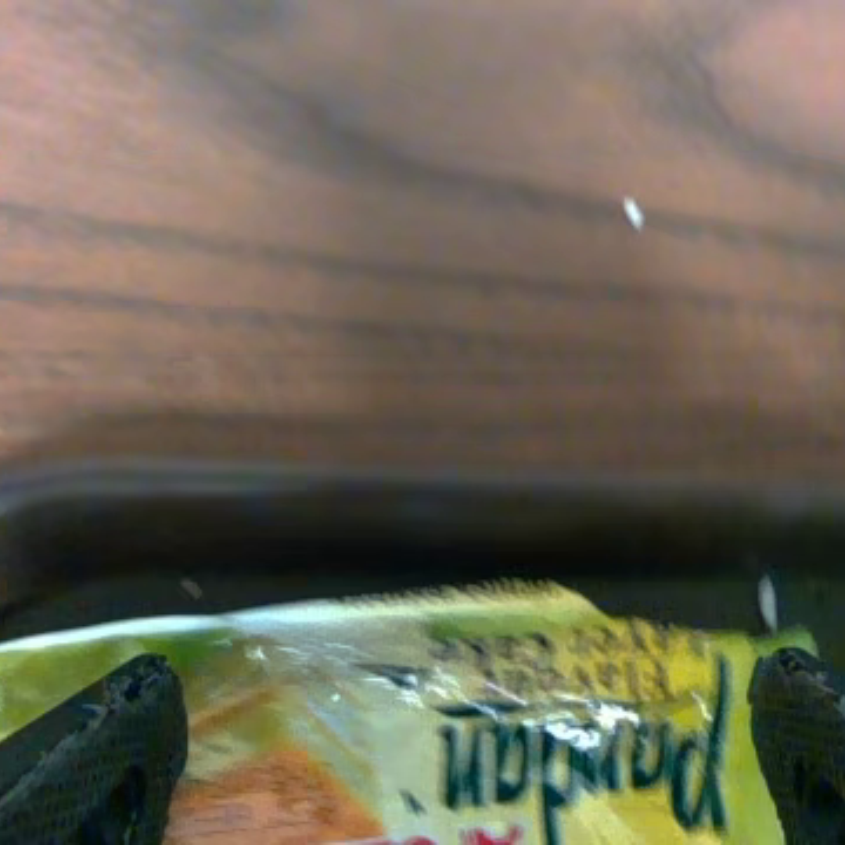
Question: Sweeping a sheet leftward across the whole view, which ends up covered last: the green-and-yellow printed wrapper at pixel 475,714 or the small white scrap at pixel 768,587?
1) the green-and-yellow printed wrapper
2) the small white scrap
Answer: 1

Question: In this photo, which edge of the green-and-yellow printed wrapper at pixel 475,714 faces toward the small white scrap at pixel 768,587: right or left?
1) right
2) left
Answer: 1

